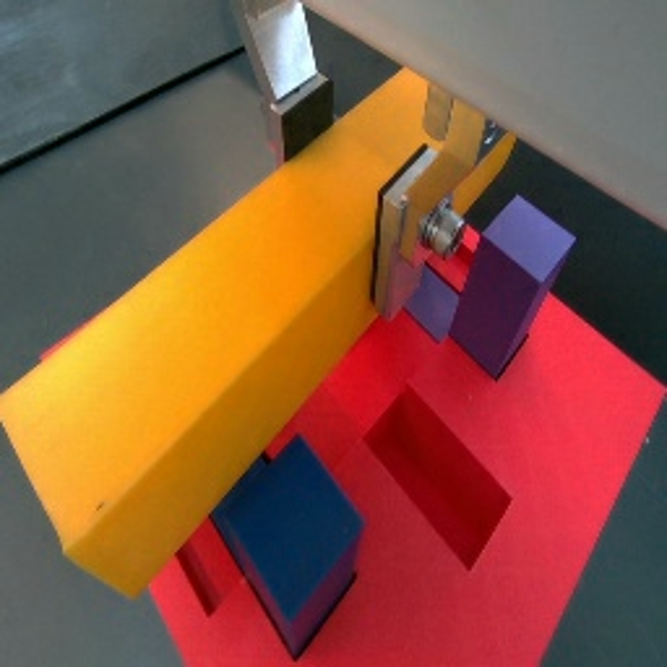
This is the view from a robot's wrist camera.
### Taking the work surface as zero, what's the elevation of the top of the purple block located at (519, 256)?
10.7 centimeters

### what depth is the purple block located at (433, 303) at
24.1 centimeters

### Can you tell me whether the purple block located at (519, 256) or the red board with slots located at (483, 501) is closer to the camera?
The purple block

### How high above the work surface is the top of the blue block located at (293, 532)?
10.8 centimeters

